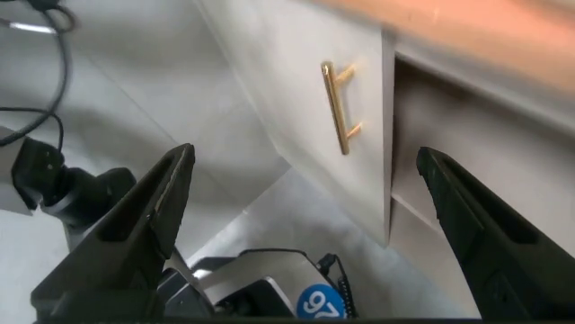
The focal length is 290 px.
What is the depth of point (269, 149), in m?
1.000
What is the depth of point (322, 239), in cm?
91.1
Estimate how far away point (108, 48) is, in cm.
57.0
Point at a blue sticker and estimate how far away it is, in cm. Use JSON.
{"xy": [320, 301], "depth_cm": 60.0}
